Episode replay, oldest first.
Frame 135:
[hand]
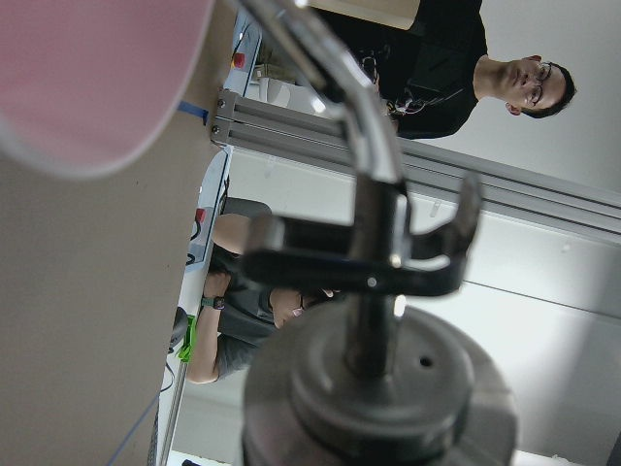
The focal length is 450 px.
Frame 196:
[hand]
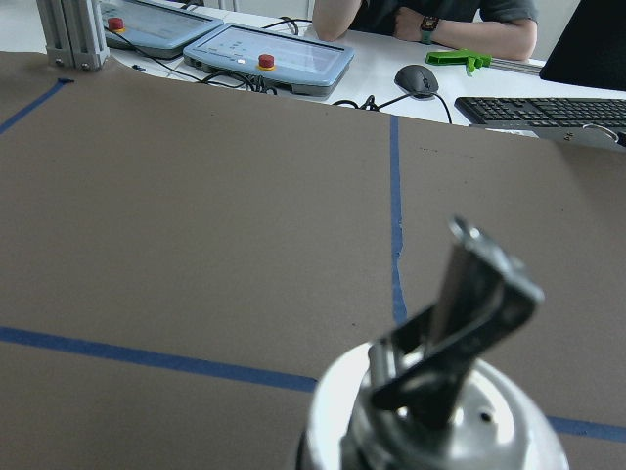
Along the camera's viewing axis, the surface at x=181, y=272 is 338 mm out.
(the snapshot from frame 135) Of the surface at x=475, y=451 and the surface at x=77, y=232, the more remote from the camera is the surface at x=77, y=232.
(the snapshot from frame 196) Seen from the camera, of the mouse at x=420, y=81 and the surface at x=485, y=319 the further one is the mouse at x=420, y=81.
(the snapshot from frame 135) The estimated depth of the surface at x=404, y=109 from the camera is 1256 mm.
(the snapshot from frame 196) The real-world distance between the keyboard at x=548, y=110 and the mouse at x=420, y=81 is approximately 250 mm.
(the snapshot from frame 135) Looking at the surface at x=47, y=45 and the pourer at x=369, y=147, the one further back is the pourer at x=369, y=147.
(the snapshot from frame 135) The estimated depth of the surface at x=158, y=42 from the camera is 98 mm.
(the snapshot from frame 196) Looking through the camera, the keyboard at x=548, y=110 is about 868 mm away.
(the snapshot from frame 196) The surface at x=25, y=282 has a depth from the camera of 313 mm.
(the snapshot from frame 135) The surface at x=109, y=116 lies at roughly 88 mm from the camera.
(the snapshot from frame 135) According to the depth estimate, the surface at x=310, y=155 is 561 mm from the camera.
